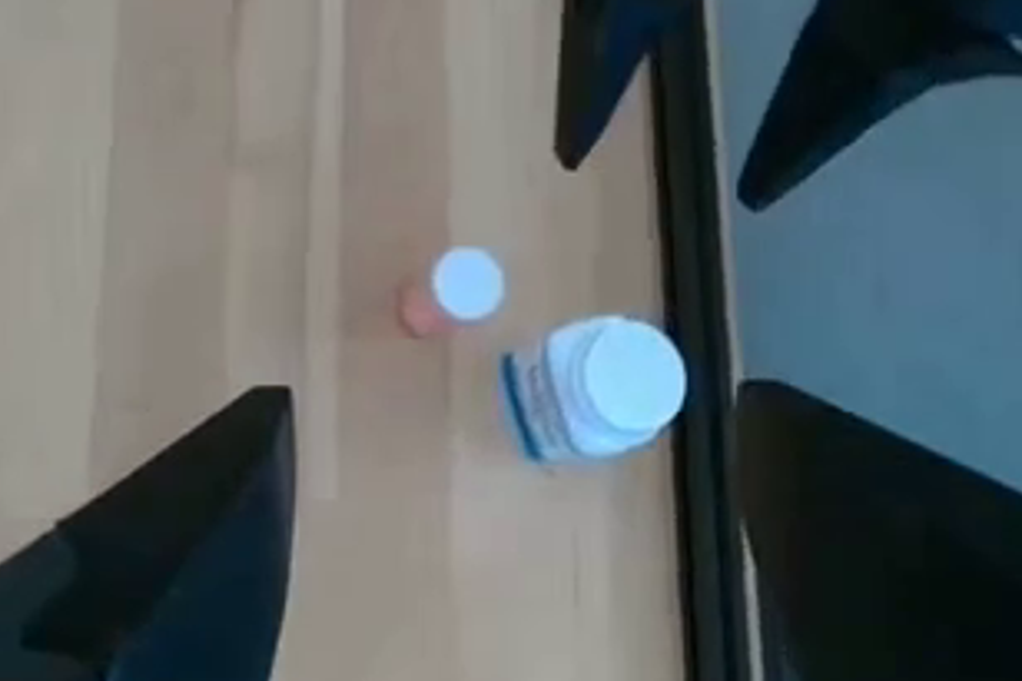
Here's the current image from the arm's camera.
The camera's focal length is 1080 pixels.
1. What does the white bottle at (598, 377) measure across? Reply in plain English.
Something like 1.9 in.
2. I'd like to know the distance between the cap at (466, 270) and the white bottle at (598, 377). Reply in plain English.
2.4 in
